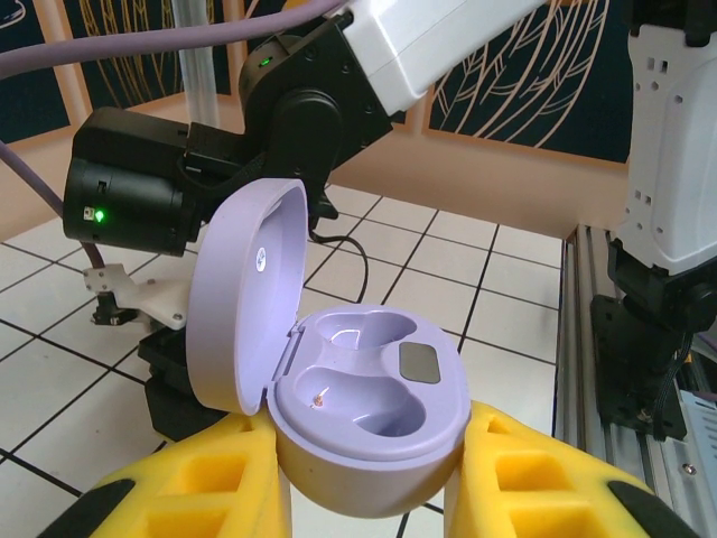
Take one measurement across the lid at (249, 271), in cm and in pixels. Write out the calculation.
Actual span: about 4.2 cm
Edge pixels: (222, 409), (268, 178)
Span in pixels = sqrt((268 - 222)^2 + (409 - 178)^2) = 236 px
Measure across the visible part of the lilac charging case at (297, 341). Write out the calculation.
Actual span: about 5.8 cm
Edge pixels: (203, 242), (438, 490)
Span in pixels = sqrt((438 - 203)^2 + (490 - 242)^2) = 342 px
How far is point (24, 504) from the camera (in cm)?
31.5
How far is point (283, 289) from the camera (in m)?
0.12
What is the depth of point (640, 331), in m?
0.43
